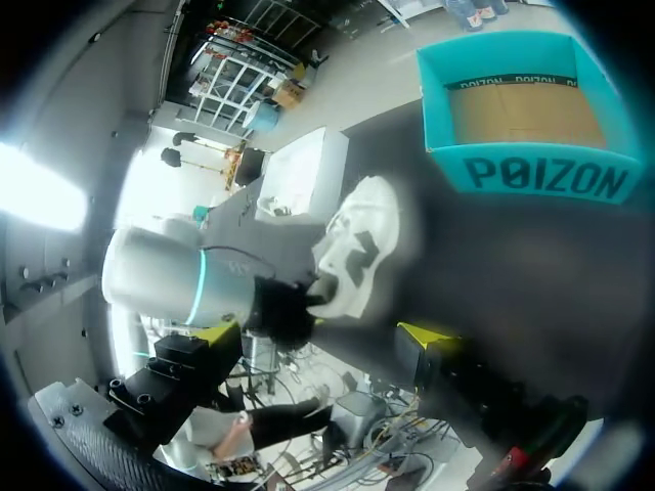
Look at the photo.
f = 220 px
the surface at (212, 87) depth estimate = 103.9 inches
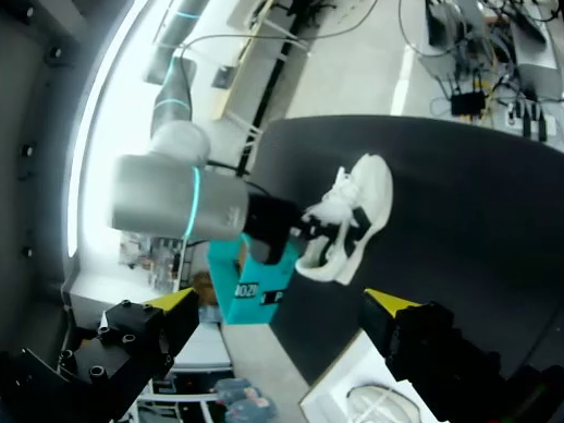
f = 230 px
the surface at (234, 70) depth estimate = 98.6 inches
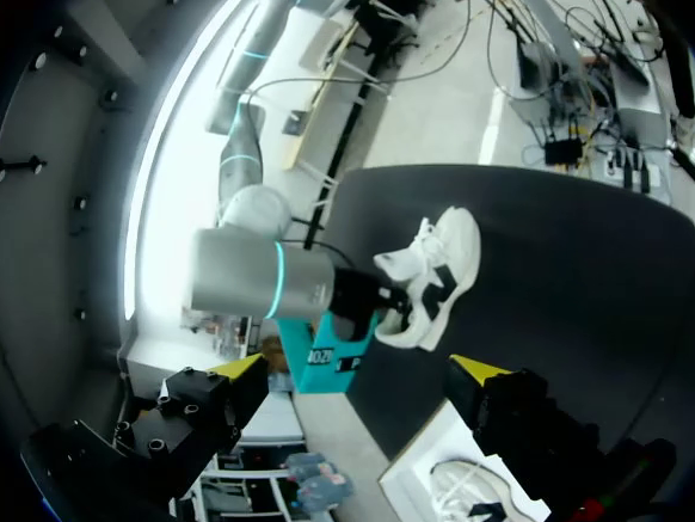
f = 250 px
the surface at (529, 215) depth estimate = 13.2 inches
